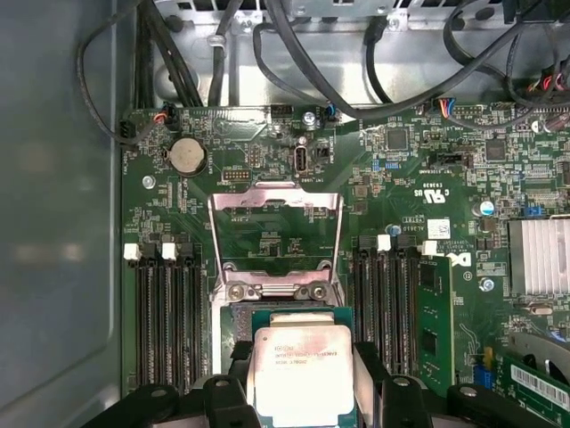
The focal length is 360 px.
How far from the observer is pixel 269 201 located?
8.07 inches

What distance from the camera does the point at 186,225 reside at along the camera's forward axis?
8.09 inches

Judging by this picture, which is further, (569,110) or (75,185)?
(569,110)

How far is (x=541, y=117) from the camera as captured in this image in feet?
0.68

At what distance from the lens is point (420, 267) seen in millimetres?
192

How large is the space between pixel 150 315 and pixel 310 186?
0.386ft

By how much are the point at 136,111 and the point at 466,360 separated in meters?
0.24

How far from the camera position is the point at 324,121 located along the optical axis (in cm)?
20.6

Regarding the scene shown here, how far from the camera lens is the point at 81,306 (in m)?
0.17

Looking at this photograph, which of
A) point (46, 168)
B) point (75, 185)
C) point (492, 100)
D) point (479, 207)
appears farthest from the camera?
point (492, 100)

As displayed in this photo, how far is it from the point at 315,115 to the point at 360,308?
11.4 cm

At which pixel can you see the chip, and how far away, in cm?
(301, 373), 15.2 cm

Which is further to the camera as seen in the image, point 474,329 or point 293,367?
point 474,329

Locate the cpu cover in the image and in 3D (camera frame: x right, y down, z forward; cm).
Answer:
[275,198], at (-0.4, -1.1, 20.4)

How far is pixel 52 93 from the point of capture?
148mm

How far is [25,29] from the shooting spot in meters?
0.13

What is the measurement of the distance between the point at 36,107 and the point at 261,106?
113 mm

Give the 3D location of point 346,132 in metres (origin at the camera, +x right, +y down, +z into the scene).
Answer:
(0.037, -0.050, 0.208)

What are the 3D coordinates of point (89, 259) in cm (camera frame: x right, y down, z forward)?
(-9.8, 2.1, 17.7)
